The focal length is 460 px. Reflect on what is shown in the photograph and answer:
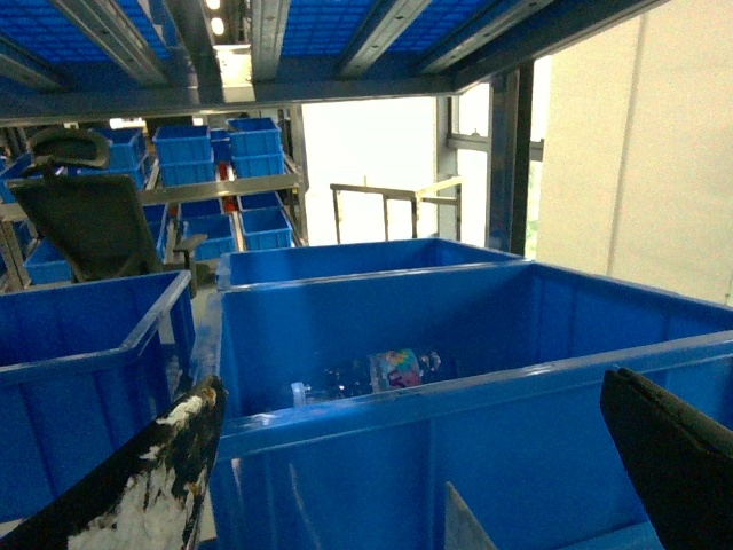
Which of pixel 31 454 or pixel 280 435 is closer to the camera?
pixel 280 435

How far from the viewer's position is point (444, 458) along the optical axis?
0.30m

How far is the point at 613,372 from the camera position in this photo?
9.9 cm

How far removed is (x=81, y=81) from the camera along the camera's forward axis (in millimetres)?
711

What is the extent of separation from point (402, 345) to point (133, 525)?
598 millimetres

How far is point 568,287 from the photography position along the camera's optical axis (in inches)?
24.89

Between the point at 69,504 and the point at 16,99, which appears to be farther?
the point at 16,99

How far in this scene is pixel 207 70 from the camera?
727 mm

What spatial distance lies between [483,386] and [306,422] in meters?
0.11

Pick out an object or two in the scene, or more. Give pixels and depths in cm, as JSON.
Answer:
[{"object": "bottle", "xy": [378, 371], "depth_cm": 59.6}]

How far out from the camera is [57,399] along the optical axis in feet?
1.50

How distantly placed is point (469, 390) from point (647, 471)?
19.8 cm

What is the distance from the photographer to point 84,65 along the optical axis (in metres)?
0.69

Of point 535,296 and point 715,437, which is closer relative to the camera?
point 715,437

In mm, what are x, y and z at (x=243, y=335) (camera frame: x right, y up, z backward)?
(-169, -62, -583)

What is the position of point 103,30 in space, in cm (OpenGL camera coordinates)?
(-30.1, 28.1, -50.2)

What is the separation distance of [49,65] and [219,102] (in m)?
0.23

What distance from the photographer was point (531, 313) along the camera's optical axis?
702mm
